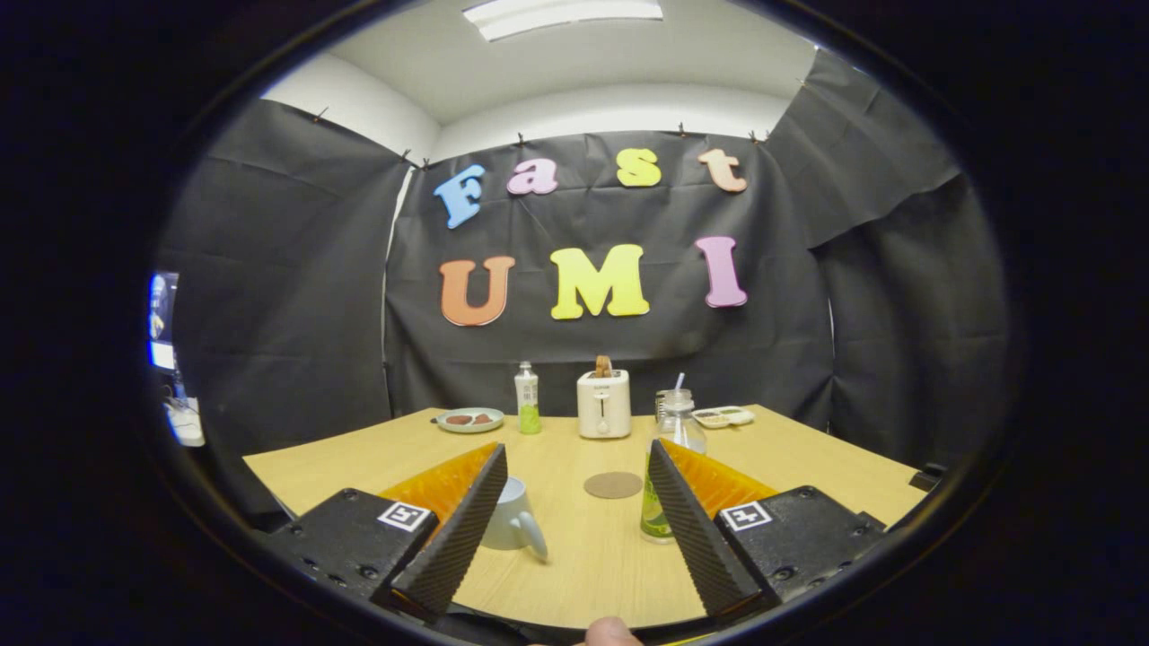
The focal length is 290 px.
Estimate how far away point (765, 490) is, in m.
0.076
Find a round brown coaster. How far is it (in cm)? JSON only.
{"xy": [613, 485], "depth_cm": 39.8}
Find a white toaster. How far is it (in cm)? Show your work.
Pixel: (603, 404)
Edge pixels: (577, 406), (629, 403)
Span in the image = √((629 - 577)² + (406 - 403)²) = 52 px
Real span ≈ 12.1 cm
Depth = focal length · real span / span in the image = 290 · 12.1 / 52 = 67.5 cm
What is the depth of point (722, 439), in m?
0.544
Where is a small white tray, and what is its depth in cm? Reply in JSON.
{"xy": [723, 416], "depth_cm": 66.0}
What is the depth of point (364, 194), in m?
0.863
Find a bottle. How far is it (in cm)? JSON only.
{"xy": [678, 423], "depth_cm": 24.3}
